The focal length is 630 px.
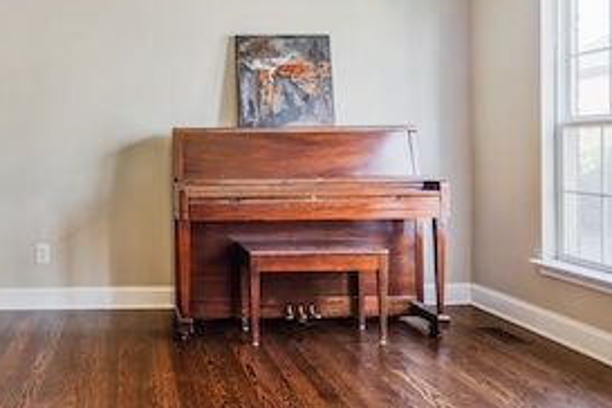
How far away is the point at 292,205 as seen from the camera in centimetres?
336

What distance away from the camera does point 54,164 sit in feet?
11.9

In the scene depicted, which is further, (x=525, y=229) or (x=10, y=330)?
(x=525, y=229)

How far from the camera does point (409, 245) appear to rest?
400cm

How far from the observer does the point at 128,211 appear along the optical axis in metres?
3.77

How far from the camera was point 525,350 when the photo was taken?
345 cm

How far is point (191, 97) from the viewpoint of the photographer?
3.83 metres

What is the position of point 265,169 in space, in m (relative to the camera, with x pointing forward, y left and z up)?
(3.67, 0.25, 0.21)

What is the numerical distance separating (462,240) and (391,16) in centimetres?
148

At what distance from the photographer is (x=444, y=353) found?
3.35 metres

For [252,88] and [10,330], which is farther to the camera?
[252,88]

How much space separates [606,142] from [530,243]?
69 centimetres

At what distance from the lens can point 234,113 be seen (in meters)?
3.89

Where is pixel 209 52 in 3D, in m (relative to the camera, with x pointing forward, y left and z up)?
(3.84, 0.61, 0.95)

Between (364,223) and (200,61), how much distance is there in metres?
1.39

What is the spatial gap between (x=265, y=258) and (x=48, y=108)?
5.35ft

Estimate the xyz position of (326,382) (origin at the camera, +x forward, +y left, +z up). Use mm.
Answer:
(2836, -57, -758)

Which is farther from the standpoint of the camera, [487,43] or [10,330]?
[487,43]

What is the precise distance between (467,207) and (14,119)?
2.89m

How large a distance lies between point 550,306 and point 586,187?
0.64m

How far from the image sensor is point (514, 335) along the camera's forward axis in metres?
3.72
